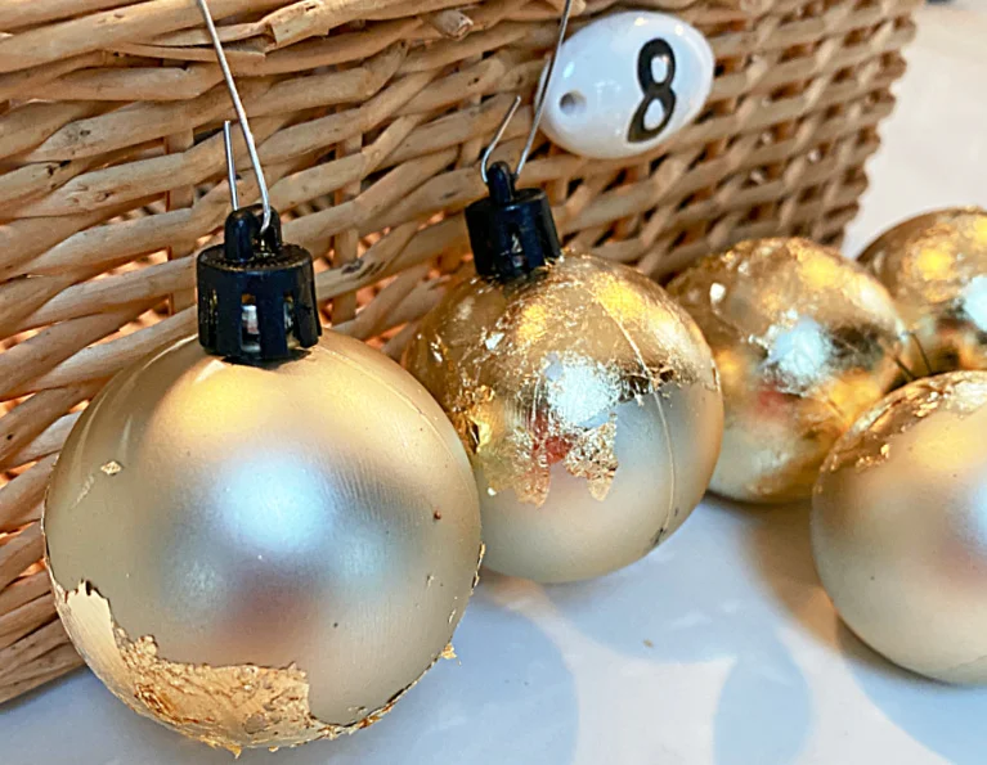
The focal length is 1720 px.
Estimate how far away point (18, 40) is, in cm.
20.3
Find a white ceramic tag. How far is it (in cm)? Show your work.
Position in the image: (627, 84)
Edge pixels: (544, 131), (704, 39)
Size in pixels = sqrt((704 - 544)^2 + (131 - 39)^2) = 185 px
Real size ≈ 2.8 cm
Distance from the camera = focal length * real size / size in pixels = 1720 * 2.8 / 185 = 26.0 cm
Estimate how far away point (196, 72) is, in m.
0.220
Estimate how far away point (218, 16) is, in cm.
21.6
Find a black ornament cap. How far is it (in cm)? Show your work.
Position in the image: (256, 293)
Edge pixels: (245, 207), (265, 360)
Size in pixels = sqrt((265 - 245)^2 + (360 - 207)^2) = 154 px
Real size ≈ 1.9 cm
Distance from the camera = focal length * real size / size in pixels = 1720 * 1.9 / 154 = 21.2 cm
